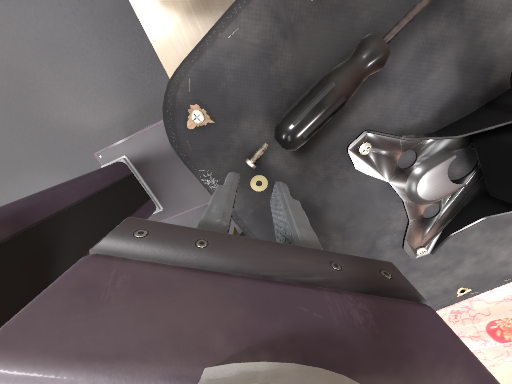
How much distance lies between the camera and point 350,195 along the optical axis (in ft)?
0.665

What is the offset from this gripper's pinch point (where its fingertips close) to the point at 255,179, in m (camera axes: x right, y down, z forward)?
(0.000, -0.009, 0.007)

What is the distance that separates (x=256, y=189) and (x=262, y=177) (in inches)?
0.57

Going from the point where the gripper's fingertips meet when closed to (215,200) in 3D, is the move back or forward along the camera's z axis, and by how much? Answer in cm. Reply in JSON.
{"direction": "back", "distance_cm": 6.6}

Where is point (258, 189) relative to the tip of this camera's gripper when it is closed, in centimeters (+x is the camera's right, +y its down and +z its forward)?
(0.3, 0.1, 1.2)

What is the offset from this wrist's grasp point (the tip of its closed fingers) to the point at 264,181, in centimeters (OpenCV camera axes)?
(0.9, -0.7, 0.8)

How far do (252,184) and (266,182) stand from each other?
0.048ft

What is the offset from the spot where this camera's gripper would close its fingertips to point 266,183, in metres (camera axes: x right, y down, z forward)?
(0.011, -0.005, 0.009)

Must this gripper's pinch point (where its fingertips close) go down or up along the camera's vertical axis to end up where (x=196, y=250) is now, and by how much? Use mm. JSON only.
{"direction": "down", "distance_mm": 23}

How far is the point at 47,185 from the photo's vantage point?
42.56 inches

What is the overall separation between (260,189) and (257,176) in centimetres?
1.5

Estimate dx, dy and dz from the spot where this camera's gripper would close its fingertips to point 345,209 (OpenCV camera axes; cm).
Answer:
(10.0, 2.3, 2.4)

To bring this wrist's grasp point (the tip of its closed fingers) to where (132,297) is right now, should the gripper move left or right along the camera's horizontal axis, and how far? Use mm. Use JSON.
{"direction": "left", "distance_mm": 28}

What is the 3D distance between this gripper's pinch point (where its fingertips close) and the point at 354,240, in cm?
14.0

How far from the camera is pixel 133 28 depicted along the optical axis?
0.799 metres

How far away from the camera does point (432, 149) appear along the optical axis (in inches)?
7.10

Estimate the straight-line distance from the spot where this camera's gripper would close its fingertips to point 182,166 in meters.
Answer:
0.688

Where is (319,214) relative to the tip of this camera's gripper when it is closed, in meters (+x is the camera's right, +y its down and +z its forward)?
(0.072, 0.029, 0.026)

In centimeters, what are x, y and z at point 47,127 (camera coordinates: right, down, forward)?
(-105.4, -32.6, 95.6)

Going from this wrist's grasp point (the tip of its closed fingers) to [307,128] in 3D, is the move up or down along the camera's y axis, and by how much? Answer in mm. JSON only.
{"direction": "up", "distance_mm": 46}
